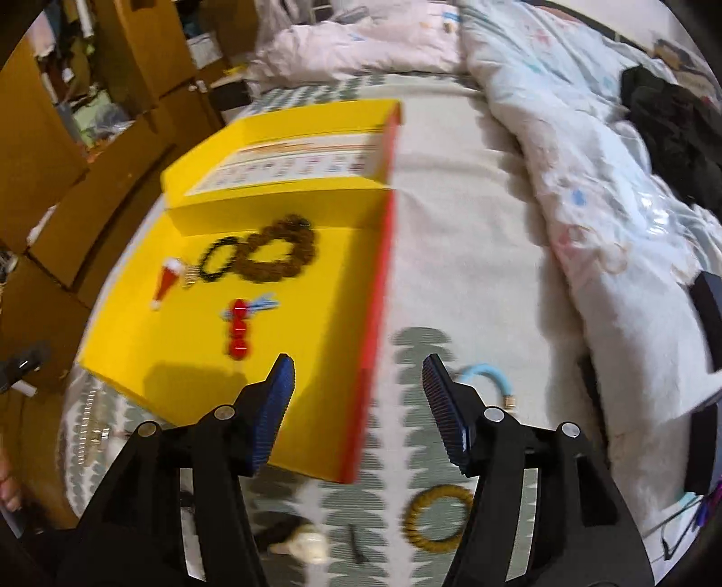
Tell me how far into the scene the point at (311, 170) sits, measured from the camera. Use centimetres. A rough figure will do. It's 32 centimetres away.
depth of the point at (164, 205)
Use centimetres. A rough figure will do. Roughly 43 centimetres.
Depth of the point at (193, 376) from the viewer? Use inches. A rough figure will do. That's 9 inches.
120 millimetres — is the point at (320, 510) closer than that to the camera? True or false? false
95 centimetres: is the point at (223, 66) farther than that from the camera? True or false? true
